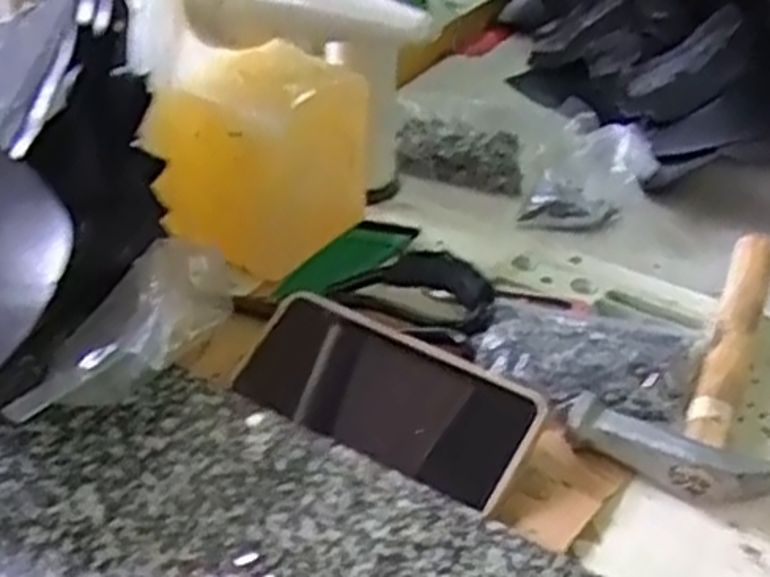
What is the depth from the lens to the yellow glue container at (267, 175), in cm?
63.9
